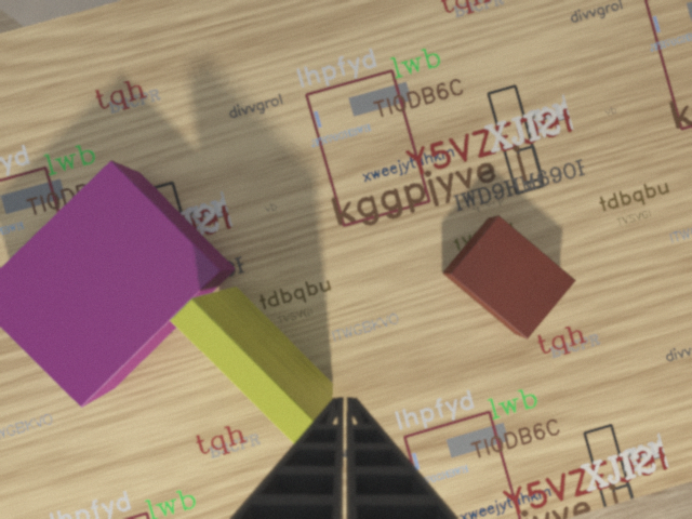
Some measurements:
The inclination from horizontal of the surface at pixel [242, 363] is 0 degrees.
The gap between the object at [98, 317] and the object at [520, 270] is 164 mm.
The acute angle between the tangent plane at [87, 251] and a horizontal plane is 0 degrees.
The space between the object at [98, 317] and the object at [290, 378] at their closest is 10 mm.
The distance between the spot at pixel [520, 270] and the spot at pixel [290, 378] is 182 mm.
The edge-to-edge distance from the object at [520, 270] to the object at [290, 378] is 124 mm.
